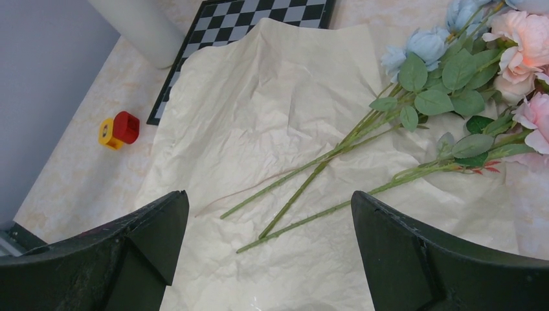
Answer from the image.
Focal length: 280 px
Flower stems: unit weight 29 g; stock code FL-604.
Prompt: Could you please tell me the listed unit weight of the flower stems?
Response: 29 g

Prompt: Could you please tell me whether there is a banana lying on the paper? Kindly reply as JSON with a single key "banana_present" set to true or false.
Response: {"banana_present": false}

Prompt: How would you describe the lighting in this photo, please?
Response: Soft and somewhat dim

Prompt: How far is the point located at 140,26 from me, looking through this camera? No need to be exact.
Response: About 53 centimeters from the camera.

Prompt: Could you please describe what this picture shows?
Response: Blue and pink flowers with long green stems lie on a sheet of pale paper, with a checkered board and a small red and yellow object nearby and dark gripper fingers at the bottom edge.

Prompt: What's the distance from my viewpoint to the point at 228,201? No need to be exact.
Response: The point at 228,201 sits about 42 centimeters away.

